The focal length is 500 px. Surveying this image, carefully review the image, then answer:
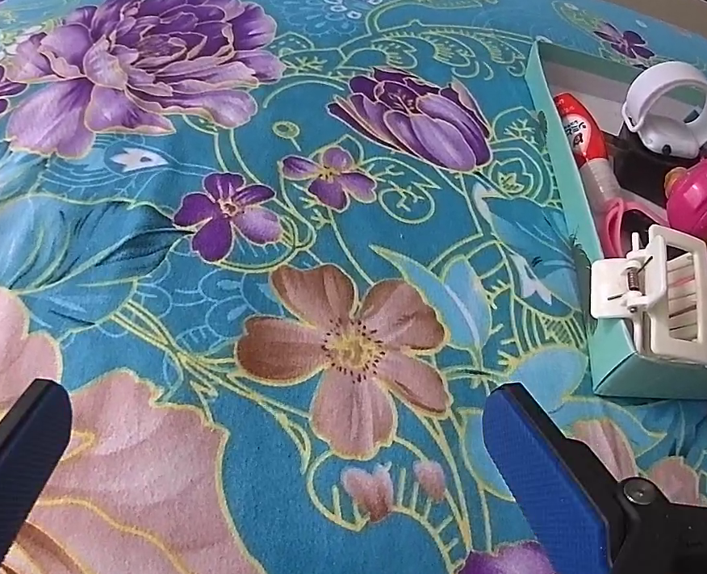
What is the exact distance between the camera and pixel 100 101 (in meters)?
0.24

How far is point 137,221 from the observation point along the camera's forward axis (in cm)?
19.5

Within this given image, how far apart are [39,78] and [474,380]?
12.02 inches

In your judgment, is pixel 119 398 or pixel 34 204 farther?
pixel 34 204

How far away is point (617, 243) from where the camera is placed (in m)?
0.21

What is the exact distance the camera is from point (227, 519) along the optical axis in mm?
138

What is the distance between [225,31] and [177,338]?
0.775ft

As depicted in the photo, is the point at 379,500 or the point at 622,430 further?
the point at 622,430

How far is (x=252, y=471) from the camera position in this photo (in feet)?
0.49

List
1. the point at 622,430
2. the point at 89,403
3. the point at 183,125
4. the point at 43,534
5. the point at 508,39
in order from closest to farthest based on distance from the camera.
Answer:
the point at 43,534 → the point at 89,403 → the point at 622,430 → the point at 183,125 → the point at 508,39

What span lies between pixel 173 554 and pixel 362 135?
0.21m

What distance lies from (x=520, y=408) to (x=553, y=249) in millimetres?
138

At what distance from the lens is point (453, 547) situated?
141 millimetres

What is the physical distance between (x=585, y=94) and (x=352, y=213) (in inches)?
8.54

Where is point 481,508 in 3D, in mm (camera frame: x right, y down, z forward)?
(44, 73, 149)

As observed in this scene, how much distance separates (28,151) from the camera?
8.32 inches

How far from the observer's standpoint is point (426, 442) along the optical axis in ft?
0.53

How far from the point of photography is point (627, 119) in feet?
0.76

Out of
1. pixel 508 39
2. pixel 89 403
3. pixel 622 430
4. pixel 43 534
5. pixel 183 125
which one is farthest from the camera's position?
pixel 508 39

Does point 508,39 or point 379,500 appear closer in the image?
point 379,500

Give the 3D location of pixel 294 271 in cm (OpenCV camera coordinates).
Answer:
(-2.3, -0.6, 19.4)

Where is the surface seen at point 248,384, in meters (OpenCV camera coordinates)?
(-0.035, 0.034, 0.164)
